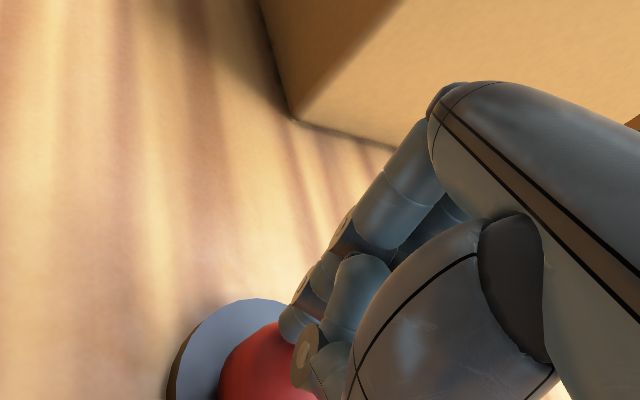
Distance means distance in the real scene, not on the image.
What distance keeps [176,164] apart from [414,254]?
19.9 centimetres

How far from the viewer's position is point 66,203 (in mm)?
222

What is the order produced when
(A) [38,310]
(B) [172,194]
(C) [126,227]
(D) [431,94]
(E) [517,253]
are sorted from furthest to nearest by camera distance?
1. (D) [431,94]
2. (B) [172,194]
3. (C) [126,227]
4. (A) [38,310]
5. (E) [517,253]

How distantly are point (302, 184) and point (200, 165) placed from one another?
0.071 metres

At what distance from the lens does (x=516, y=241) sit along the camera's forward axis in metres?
0.085

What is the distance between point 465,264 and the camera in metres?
0.087

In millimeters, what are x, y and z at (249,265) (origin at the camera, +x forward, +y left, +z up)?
(264, 37, -34)

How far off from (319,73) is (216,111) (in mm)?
71

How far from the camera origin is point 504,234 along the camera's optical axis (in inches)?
3.44

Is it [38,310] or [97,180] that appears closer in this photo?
[38,310]

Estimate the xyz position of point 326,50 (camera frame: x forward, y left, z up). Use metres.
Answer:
(0.326, -0.004, 0.097)

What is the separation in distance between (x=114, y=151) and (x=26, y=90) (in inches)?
1.89

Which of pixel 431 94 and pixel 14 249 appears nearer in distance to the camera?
pixel 14 249

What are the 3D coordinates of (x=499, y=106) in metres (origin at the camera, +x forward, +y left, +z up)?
(0.112, -0.040, 0.021)

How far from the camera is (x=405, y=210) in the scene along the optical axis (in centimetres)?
15.5

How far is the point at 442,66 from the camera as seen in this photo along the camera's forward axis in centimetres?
33.9

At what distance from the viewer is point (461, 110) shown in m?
0.121

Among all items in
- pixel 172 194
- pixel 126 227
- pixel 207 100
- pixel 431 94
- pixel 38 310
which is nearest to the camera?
pixel 38 310

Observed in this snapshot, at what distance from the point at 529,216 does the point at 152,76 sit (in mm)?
260

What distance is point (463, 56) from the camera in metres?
0.335

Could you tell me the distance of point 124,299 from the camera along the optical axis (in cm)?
21.5

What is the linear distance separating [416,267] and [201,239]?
0.178m
